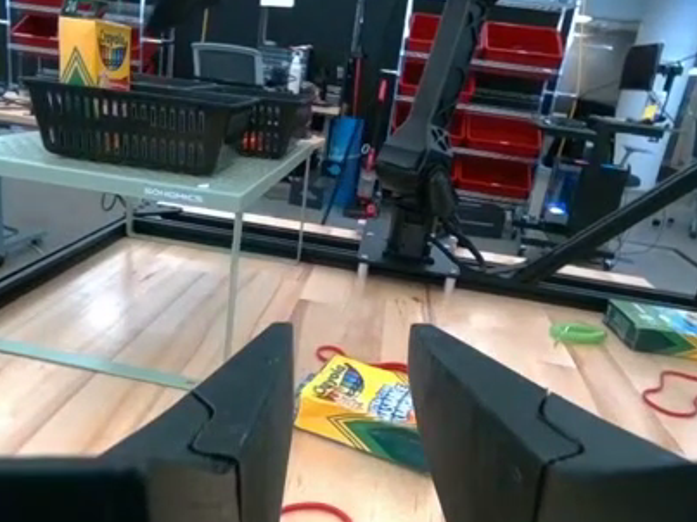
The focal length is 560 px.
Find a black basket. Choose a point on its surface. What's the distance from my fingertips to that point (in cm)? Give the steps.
Where the fingertips would meet: at (355, 353), depth ≈ 11.0 cm
Black basket: at (166, 128), depth ≈ 38.8 cm
Forward = object depth - fingertip depth = 38.8 - 11.0 = 27.8 cm
Right of the fingertips ≈ -10.5 cm
Down from the fingertips ≈ -10.7 cm
Straight-line distance = √(forward² + right² + down²) = √(27.8² + (-10.5)² + (-10.7)²) = 31.6 cm
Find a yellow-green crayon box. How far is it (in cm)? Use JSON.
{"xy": [355, 407], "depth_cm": 37.7}
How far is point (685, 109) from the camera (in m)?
3.771
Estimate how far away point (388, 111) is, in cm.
384.1
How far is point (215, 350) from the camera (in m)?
0.479
